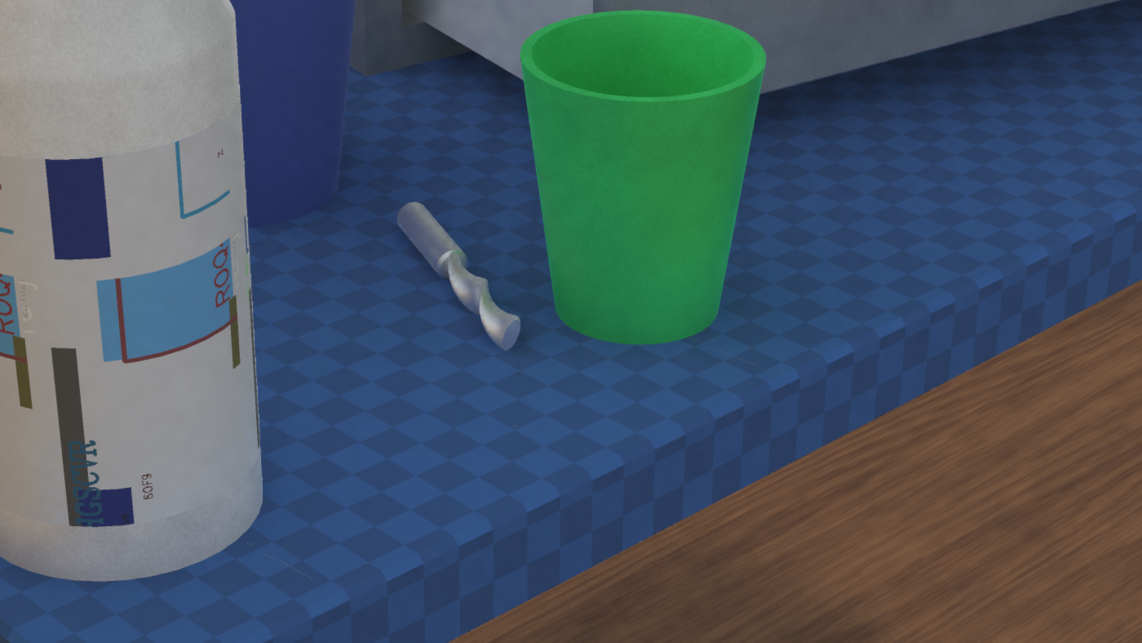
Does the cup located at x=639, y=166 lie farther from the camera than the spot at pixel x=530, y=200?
no
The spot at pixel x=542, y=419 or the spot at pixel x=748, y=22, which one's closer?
spot at pixel x=542, y=419
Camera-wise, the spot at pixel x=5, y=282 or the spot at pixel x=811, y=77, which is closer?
spot at pixel x=5, y=282
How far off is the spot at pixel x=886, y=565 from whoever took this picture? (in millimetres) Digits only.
1743
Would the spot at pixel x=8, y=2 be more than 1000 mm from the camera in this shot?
no
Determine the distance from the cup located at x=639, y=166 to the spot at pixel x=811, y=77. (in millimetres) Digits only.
174
